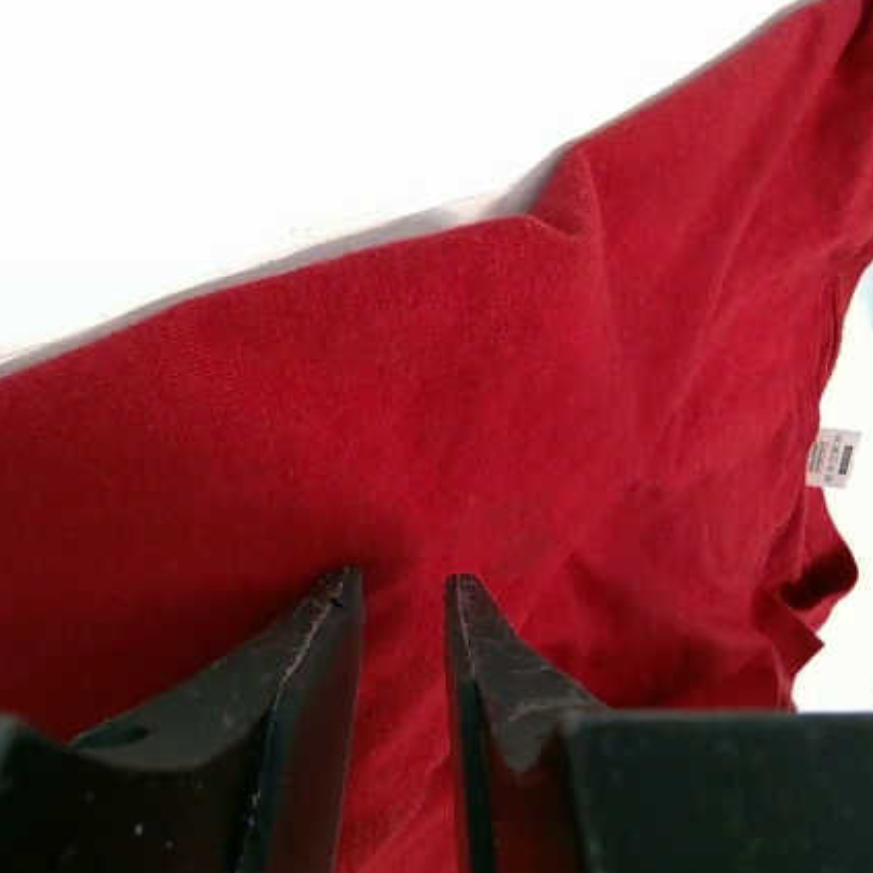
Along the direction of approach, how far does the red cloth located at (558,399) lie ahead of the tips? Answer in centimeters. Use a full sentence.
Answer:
The red cloth located at (558,399) lies ahead of the gripper tips, along the gripper axis, by 4.1cm.
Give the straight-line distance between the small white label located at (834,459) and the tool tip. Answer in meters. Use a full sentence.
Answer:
From the end effector fingertips to the small white label located at (834,459) it is 0.275m.
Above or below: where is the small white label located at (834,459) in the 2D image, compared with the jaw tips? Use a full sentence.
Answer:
The small white label located at (834,459) appears above the jaw tips in the 2D image.
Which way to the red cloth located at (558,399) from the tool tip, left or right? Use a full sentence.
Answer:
To center on the red cloth located at (558,399), the arm must translate right.
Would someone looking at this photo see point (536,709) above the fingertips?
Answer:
No.
